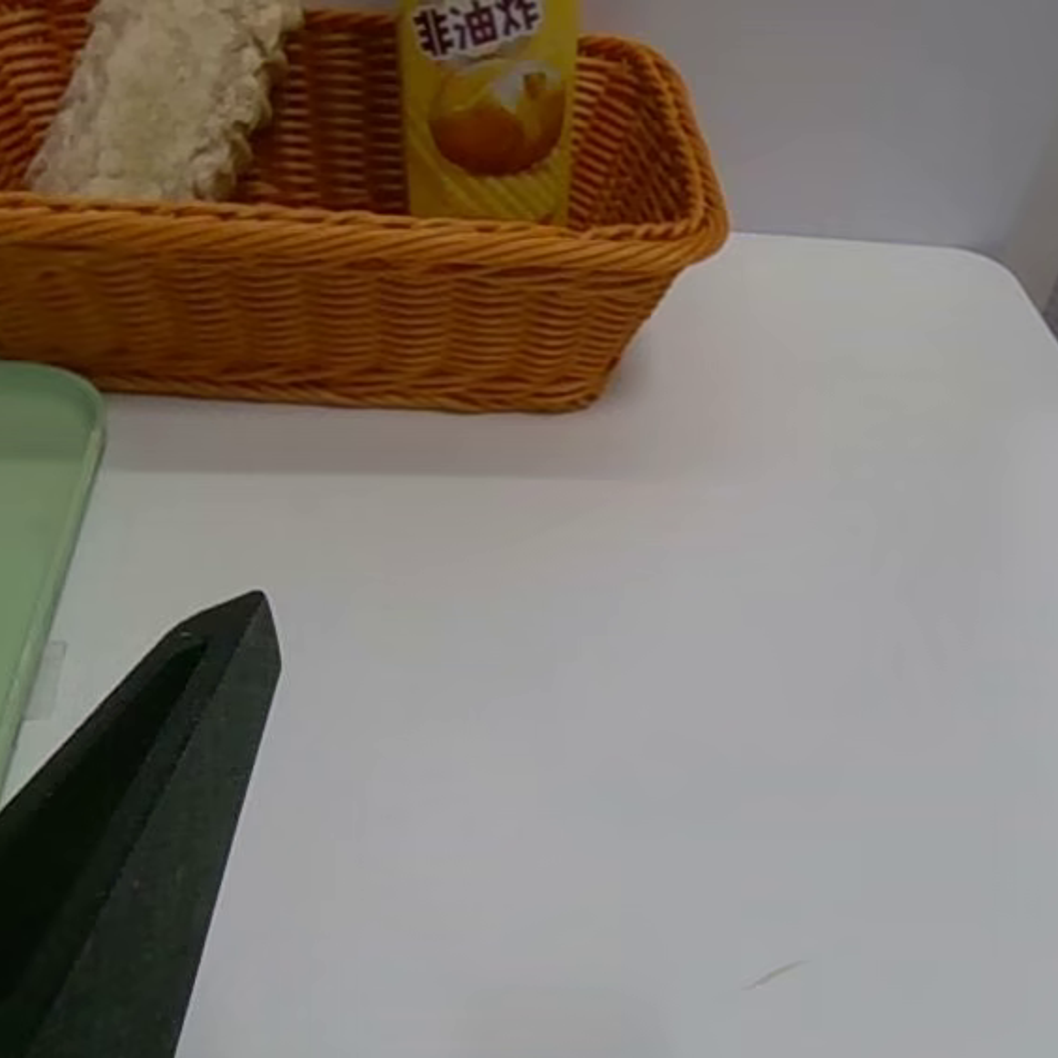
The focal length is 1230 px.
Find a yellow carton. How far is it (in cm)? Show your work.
Location: (458, 166)
Opposite edges: (404, 111), (571, 111)
Size in pixels = 571 - 404 = 167 px
Real size ≈ 5.9 cm
Distance = focal length * real size / size in pixels = 1230 * 5.9 / 167 = 43.5 cm
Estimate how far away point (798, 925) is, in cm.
32.5
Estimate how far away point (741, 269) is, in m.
0.584
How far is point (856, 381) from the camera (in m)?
0.528
